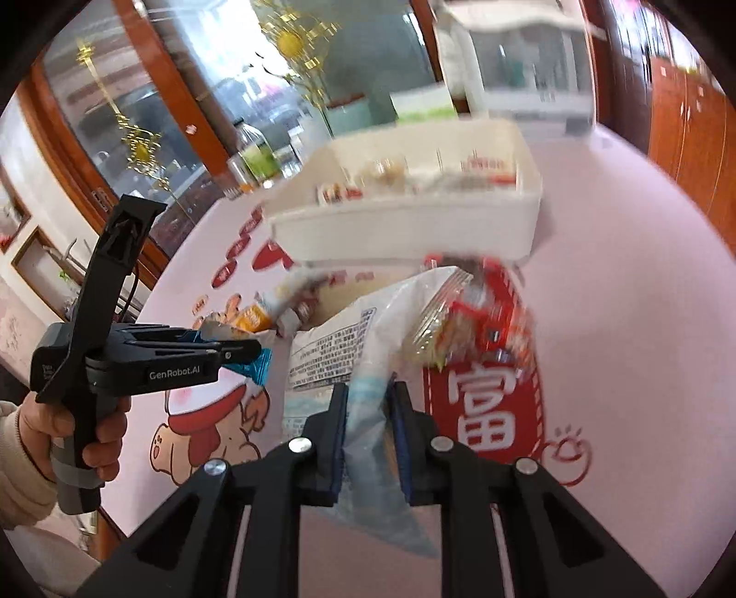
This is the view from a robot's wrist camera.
Tell me the distance from the camera to the large pale bag at <350, 341>. I need it in centimeters. Leave out the unit.
13.1
Tell me the distance between the large pale bag at <350, 341> and the surface at <491, 307>. I need it in centimeters. Leave out the unit.
12.6
Estimate the distance between the camera and the surface at <404, 111>. I need it in centimeters. Leave out the unit.
44.8
How far does the surface at <175, 211> sit from the surface at <175, 143>? I need it in centimeters. Leave out the unit.
48.2
Compared with the surface at <373, 359>, is the surface at <491, 307> farther from the camera? True or false?
True
Of the two, the surface at <175, 211> and the surface at <175, 143>, which is closest to the camera?
surface at <175, 143>
Quick sanity check: the surface at <236, 442> more than 10 centimetres out from the camera? True or false?
True
